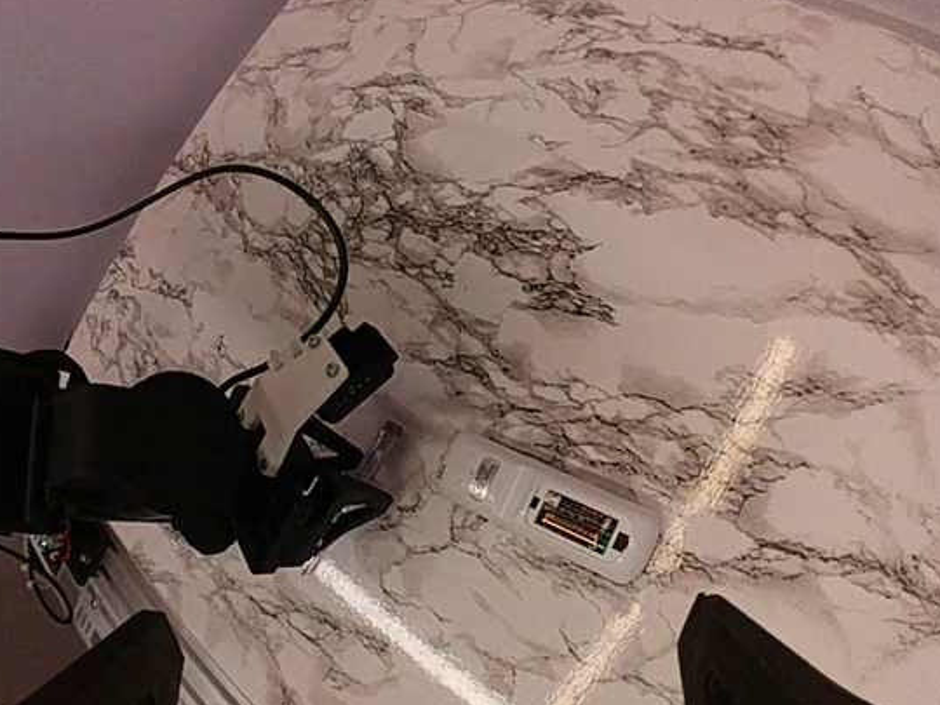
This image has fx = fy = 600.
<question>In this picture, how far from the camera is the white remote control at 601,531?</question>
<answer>Around 32 centimetres.</answer>
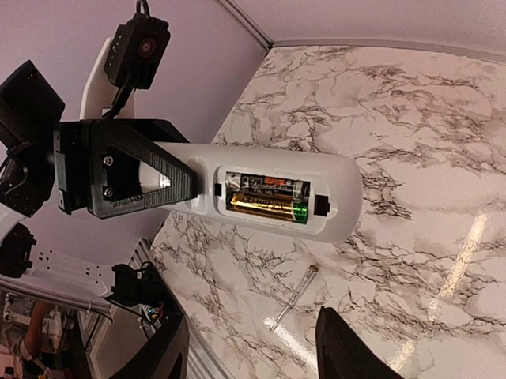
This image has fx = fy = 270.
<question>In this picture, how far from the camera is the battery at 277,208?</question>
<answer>Around 13 centimetres.</answer>
